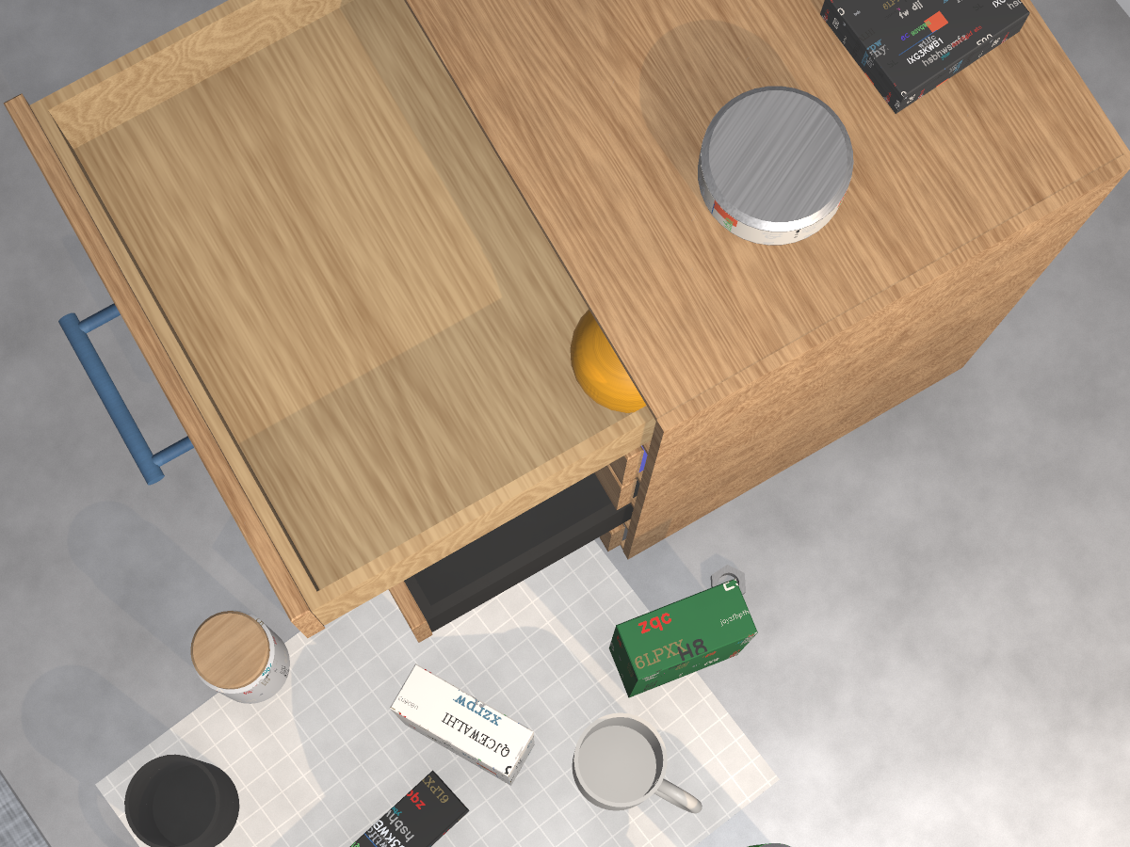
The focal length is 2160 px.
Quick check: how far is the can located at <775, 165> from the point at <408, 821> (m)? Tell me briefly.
Roughly 0.65 metres in a straight line.
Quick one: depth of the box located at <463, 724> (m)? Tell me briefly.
Roughly 1.50 metres from the viewpoint.
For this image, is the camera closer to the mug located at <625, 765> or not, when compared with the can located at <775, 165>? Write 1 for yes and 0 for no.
0
